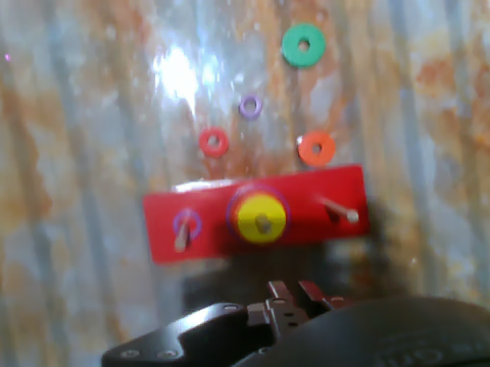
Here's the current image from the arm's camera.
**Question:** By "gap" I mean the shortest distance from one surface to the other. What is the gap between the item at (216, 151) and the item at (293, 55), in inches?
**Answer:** 3.0 in.

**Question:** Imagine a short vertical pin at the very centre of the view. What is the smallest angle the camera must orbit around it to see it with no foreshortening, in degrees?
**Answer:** 83 deg.

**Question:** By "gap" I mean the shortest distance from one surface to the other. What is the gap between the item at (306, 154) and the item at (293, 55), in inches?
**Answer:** 2.0 in.

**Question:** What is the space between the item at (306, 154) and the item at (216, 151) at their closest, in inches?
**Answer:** 2.3 in.

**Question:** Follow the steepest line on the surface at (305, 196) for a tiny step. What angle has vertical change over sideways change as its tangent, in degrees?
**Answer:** 2 deg.

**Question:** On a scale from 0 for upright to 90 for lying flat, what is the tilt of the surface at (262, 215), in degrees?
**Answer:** 82 deg.

